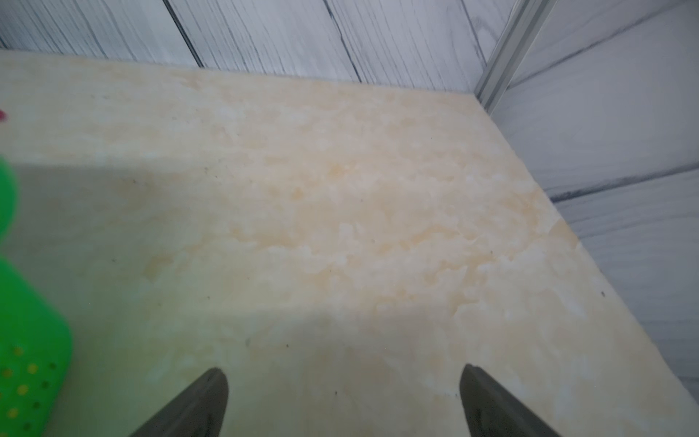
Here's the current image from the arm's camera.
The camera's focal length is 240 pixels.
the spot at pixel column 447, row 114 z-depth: 322 mm
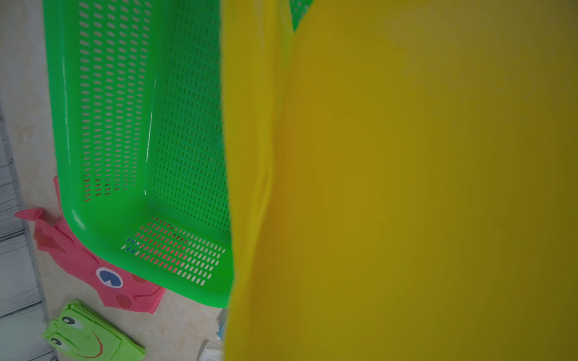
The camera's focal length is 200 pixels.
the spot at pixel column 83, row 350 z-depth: 530 mm
